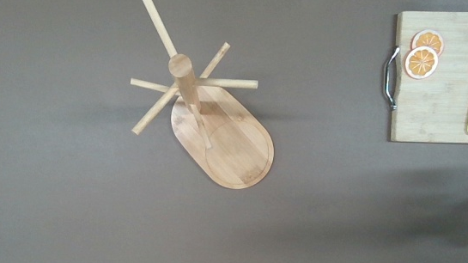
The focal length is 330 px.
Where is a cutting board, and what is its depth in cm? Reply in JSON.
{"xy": [430, 114], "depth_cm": 62.0}
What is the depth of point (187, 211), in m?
0.645
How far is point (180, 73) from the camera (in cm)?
34.6
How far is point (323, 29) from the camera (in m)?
0.624
